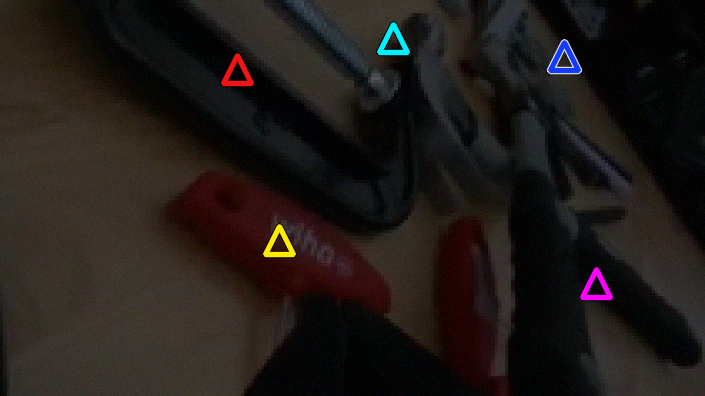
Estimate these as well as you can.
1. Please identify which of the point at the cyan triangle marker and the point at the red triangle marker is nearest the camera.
point at the red triangle marker
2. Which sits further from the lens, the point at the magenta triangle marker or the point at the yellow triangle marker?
point at the magenta triangle marker
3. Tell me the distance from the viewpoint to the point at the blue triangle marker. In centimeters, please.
60.5
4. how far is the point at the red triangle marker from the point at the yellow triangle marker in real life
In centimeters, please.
5.8
